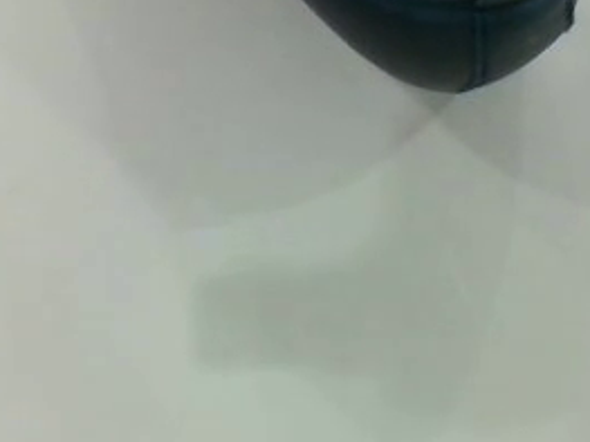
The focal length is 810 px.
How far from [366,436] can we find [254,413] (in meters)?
0.039

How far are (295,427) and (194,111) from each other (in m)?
0.110

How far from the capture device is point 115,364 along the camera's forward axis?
10.59 inches

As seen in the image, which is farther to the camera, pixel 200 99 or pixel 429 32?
pixel 200 99

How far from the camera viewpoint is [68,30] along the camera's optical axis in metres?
0.259

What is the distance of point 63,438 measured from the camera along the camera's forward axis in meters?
0.273

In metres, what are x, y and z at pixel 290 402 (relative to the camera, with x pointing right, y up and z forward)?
(-0.002, -0.060, 0.266)

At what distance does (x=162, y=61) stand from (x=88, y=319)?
0.089 m

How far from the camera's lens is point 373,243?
0.260m

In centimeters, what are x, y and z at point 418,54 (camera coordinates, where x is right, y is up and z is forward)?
(3.0, 4.2, 19.7)

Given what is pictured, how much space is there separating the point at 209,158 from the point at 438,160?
73 mm

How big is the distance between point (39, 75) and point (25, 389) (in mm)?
109

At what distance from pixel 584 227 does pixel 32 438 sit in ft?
0.671

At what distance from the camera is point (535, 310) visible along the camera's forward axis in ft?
0.847

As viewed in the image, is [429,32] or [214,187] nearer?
[429,32]

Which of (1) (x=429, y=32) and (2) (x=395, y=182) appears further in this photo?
(2) (x=395, y=182)

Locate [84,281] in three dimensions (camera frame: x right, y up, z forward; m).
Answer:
(-0.071, -0.019, 0.267)

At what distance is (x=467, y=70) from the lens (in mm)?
201

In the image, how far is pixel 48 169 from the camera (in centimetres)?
26.4

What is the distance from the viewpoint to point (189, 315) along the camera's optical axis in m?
0.266

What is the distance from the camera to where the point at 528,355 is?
26.0cm
